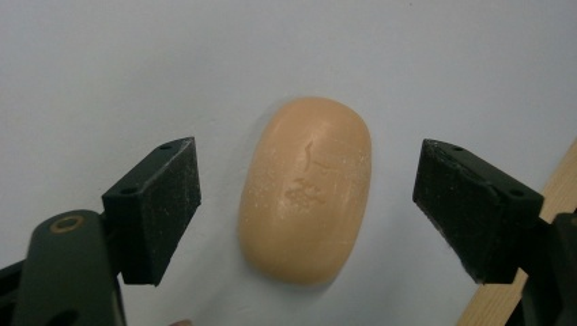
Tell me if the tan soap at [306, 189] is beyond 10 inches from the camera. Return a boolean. False
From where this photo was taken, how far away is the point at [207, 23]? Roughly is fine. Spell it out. Seven inches
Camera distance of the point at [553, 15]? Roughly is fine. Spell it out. Eight inches
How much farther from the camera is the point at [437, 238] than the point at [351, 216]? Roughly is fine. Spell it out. One inch
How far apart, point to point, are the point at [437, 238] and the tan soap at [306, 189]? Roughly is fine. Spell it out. Three inches
